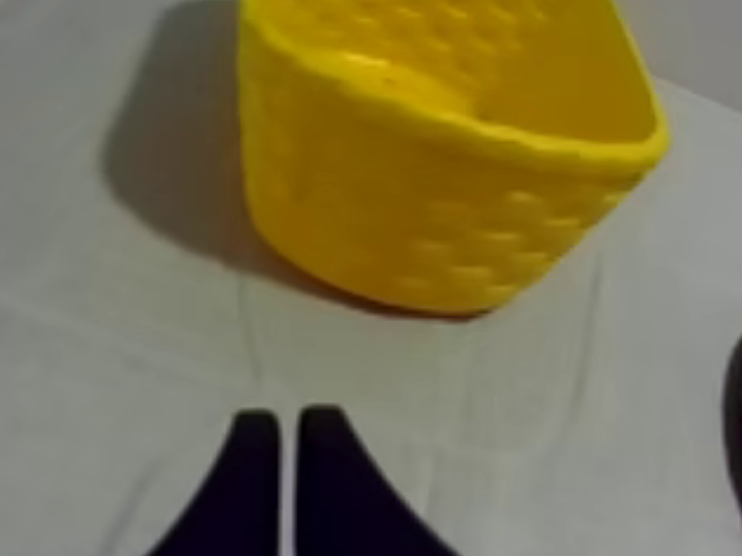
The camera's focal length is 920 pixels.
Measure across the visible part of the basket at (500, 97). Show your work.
Real size ≈ 16.6 cm
Edge pixels: (242, 40), (636, 182)
Size in pixels = √((636 − 242)² + (182 − 40)²) = 419 px
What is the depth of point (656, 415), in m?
0.40
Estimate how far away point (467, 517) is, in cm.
33.7
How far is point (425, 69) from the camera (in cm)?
55.0
